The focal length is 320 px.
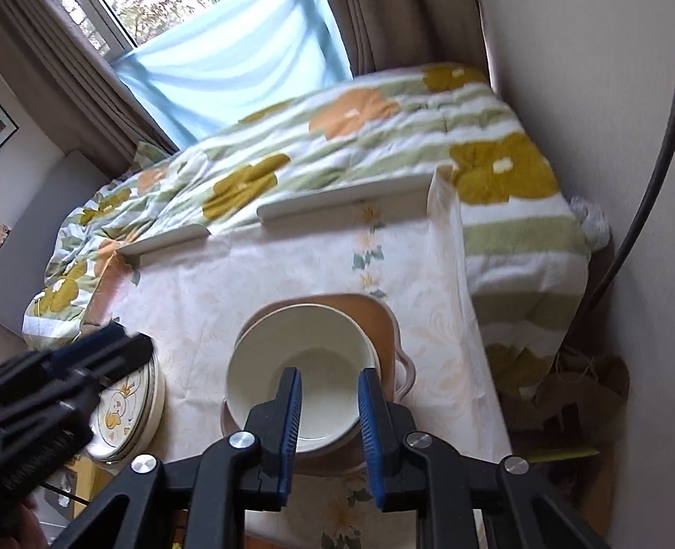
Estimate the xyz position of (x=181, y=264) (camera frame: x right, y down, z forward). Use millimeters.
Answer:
(-253, -19, 485)

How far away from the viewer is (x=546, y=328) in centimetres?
49.8

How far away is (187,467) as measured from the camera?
6.4 cm

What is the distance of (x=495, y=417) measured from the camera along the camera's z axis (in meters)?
0.217

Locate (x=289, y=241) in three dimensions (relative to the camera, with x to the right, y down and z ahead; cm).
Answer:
(-6.3, -4.4, 42.2)

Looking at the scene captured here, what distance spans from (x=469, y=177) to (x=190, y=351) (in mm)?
598

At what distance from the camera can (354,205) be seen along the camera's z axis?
16.38 inches

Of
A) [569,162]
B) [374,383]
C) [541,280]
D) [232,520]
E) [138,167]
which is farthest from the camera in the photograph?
[138,167]

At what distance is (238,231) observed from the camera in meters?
0.470

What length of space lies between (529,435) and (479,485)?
0.810m

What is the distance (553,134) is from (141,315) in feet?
3.376

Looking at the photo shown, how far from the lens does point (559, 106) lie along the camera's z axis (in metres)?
0.582

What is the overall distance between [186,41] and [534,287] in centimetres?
162.7

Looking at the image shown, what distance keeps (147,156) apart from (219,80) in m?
0.564

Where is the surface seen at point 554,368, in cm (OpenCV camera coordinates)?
(45.3, 18.5, 54.3)

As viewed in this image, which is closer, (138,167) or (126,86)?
(126,86)

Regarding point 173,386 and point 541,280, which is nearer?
point 173,386

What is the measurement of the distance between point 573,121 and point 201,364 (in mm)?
874

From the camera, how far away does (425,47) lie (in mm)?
1015

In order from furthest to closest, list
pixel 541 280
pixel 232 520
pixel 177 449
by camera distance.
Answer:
pixel 541 280 → pixel 177 449 → pixel 232 520

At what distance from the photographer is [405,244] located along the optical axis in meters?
0.355

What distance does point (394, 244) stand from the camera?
0.360 m

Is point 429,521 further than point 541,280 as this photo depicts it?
No
